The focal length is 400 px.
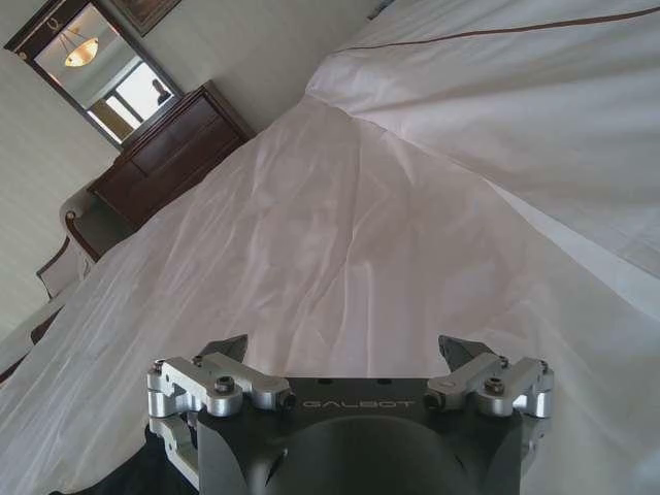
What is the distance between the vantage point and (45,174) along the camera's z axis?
3.280m

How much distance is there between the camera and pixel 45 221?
344.5 cm

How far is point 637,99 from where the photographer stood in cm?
26.1

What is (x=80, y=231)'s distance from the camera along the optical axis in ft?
9.245

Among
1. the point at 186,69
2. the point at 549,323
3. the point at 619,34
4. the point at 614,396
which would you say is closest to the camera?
the point at 614,396

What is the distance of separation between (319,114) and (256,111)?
2.442m

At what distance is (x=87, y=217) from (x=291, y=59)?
76.74 inches

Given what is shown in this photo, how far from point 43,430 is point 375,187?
0.674 m

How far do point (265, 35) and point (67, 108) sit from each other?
64.00 inches

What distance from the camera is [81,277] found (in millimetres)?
3071

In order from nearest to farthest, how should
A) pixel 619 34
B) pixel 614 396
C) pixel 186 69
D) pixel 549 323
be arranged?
pixel 614 396, pixel 549 323, pixel 619 34, pixel 186 69

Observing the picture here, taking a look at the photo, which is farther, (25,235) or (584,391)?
(25,235)

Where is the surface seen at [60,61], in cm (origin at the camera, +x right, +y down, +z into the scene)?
(-192.8, -138.8, 292.2)

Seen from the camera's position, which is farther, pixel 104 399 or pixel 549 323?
pixel 104 399

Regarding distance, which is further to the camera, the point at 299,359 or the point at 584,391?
the point at 299,359

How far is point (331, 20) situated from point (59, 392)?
3.161 m

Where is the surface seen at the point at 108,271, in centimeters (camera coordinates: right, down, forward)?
(-71.3, 6.7, 132.8)

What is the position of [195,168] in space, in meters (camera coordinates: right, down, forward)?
(-0.958, -0.613, 2.983)

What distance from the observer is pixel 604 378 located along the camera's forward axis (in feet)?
0.712

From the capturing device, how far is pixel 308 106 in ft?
4.094

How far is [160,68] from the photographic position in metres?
3.050

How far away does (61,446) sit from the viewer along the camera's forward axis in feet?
1.930

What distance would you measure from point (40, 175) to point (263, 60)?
6.703 feet
